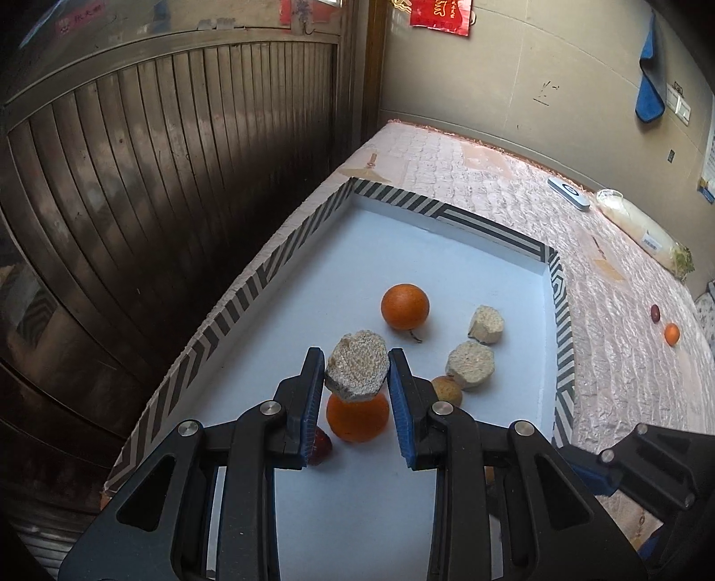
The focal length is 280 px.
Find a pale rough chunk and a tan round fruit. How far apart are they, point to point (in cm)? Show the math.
Pale rough chunk: pixel (356, 370), depth ≈ 10.8 cm
Tan round fruit: pixel (445, 386), depth ≈ 14.5 cm
Difference across the image ≈ 5.6 cm
Depth difference = 14.5 - 10.8 = 3.7 cm
Straight-line distance = sqrt(difference across the image^2 + depth difference^2) = sqrt(5.6^2 + 3.7^2) = 6.7 cm
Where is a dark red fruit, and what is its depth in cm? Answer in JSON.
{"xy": [321, 446], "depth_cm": 12.5}
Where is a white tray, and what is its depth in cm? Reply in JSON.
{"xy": [353, 517], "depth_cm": 11.3}
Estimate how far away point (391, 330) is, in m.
0.193
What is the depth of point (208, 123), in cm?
23.7
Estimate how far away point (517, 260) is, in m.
0.244
